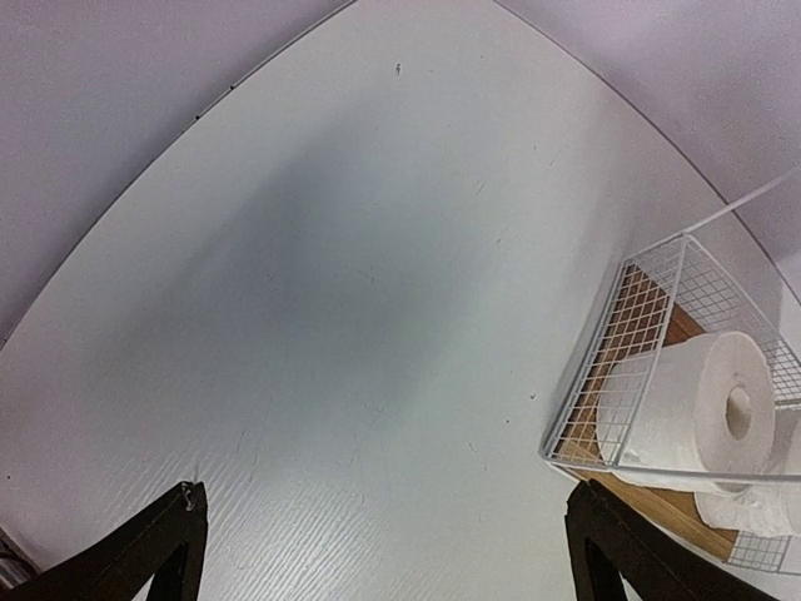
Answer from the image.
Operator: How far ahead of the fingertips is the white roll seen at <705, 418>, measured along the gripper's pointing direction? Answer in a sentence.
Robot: Measured along the approach axis, the fingertips are short of the white roll seen at <705, 418> by 8.8 cm.
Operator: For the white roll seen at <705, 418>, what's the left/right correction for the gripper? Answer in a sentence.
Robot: Measured sideways from the fingers, the position of the white roll seen at <705, 418> is 19.1 cm right.
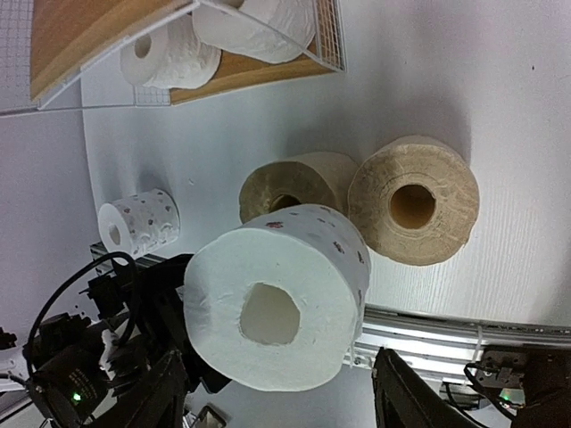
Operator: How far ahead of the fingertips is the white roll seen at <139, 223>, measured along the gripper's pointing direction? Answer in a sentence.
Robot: Measured along the approach axis, the fingertips are short of the white roll seen at <139, 223> by 35.7 cm.
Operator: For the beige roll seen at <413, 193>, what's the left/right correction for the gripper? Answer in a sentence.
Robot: Measured sideways from the fingers, the position of the beige roll seen at <413, 193> is 12.4 cm right.
